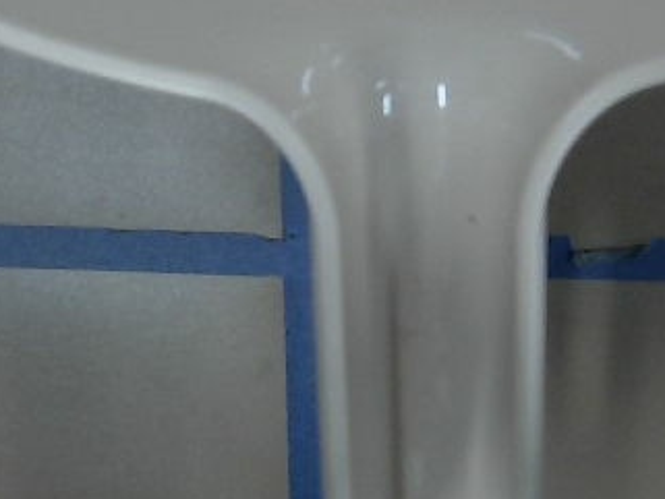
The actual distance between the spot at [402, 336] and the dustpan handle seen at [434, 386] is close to 0.009 m.
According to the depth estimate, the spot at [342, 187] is 0.135 m from the camera.
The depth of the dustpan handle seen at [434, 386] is 0.142 m.
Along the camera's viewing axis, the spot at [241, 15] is 0.136 m out.
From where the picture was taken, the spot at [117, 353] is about 0.215 m away.
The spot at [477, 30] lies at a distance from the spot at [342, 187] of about 0.030 m.
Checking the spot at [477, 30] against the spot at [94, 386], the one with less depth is the spot at [477, 30].
